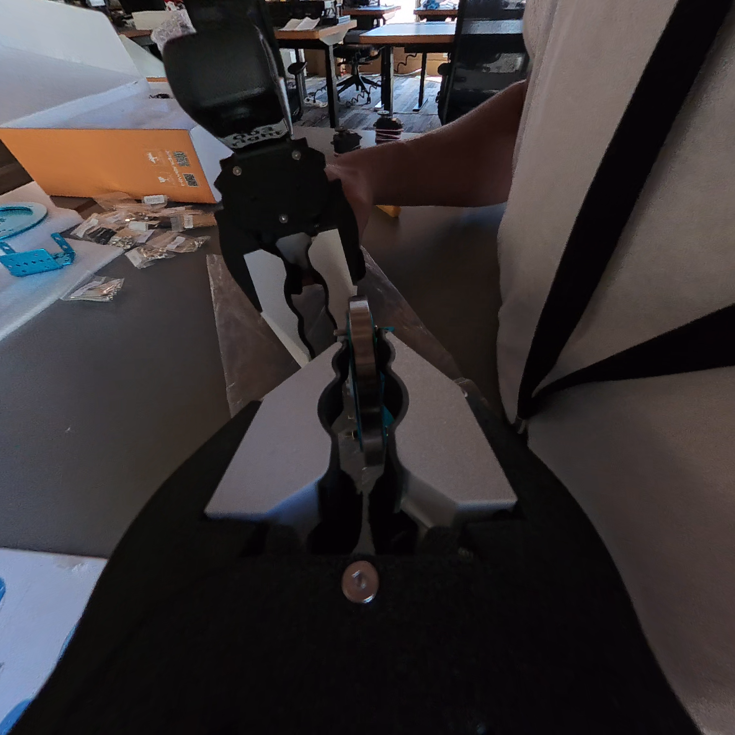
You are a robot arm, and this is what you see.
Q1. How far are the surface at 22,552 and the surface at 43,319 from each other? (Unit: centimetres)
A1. 22.7

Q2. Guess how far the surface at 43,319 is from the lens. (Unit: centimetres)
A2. 29.8

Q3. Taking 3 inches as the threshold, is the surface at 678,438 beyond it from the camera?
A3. Yes.

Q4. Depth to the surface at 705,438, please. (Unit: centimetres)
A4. 9.5

